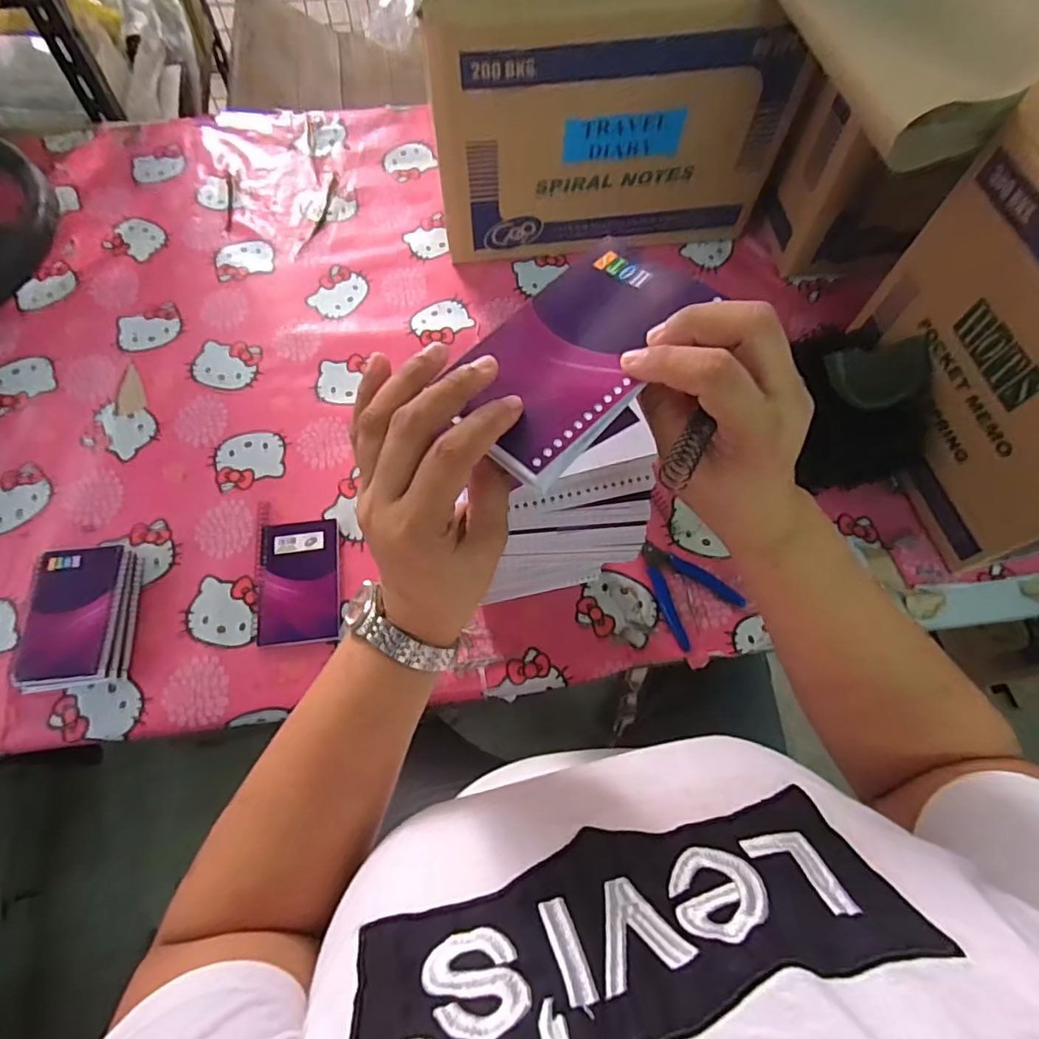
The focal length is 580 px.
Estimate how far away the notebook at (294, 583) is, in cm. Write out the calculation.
Opposite edges: (299, 523), (299, 644)
True size across the view ≈ 12.6 cm
Size in the image = 644 − 523 = 121 px
Distance = focal length × true size ÷ size in the image = 580 × 12.6 ÷ 121 = 60.4 cm
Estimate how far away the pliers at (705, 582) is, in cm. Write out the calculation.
Opposite edges: (643, 544), (745, 606)
True size across the view ≈ 12.5 cm
Size in the image = √((745 − 643)² + (606 − 544)²) = 119 px
Distance = focal length × true size ÷ size in the image = 580 × 12.5 ÷ 119 = 60.9 cm
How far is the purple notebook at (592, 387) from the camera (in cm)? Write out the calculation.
Opposite edges: (495, 461), (686, 271)
True size across the view ≈ 12.8 cm
Size in the image = √((686 − 495)² + (461 − 271)²) = 269 px
Distance = focal length × true size ÷ size in the image = 580 × 12.8 ÷ 269 = 27.6 cm
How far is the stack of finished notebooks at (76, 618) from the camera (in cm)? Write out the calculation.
Opposite edges: (76, 548), (76, 686)
True size across the view ≈ 13.7 cm
Size in the image = 686 − 548 = 138 px
Distance = focal length × true size ÷ size in the image = 580 × 13.7 ÷ 138 = 57.6 cm
